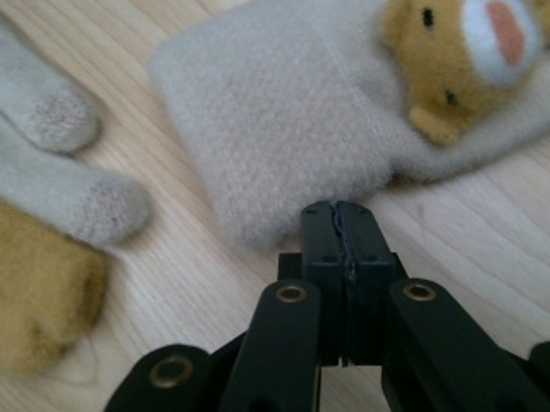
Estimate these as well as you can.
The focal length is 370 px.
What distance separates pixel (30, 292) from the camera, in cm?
about 10.9 centimetres

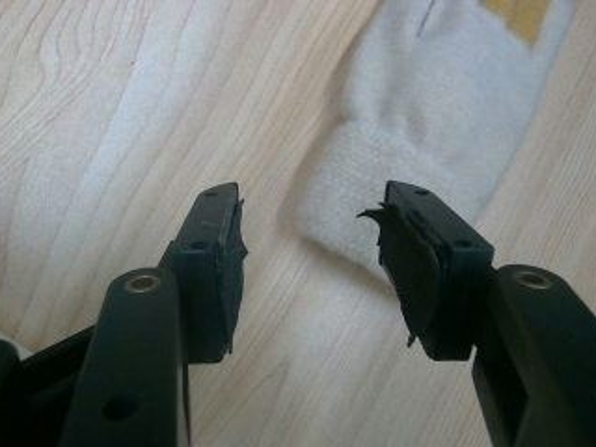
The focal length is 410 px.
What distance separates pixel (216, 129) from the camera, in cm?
about 17.8 centimetres

